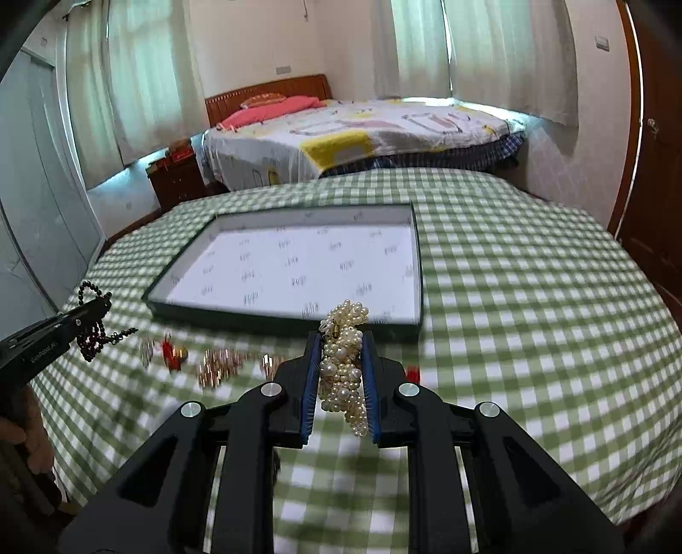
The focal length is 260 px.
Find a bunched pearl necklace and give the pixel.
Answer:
(344,362)

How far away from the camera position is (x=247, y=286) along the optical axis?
1.018 feet

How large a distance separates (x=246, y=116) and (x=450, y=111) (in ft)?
5.27

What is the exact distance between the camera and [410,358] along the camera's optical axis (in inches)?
8.32

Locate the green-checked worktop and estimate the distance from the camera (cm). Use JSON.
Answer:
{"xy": [512, 277], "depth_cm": 26.4}

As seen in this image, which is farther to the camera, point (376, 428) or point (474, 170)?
point (474, 170)

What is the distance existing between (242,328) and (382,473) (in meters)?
0.19

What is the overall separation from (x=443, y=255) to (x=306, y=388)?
0.28 metres

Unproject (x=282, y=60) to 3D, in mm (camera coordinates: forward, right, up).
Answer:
(2066, -629, 2302)

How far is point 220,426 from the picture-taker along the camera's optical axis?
61 mm

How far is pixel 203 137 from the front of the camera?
77.39 inches

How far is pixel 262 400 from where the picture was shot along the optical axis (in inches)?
2.68

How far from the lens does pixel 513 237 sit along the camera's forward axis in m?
0.32

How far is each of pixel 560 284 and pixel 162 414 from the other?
463 millimetres

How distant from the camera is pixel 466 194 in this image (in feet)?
1.40

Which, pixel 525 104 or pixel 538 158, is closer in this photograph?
pixel 525 104

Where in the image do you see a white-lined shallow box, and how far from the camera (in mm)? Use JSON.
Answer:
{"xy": [299, 264], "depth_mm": 330}

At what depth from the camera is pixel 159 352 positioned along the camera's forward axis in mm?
243

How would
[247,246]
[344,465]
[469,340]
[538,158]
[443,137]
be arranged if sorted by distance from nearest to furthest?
[344,465]
[469,340]
[247,246]
[443,137]
[538,158]

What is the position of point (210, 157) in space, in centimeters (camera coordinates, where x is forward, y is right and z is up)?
(180.9, -107.1, 96.8)
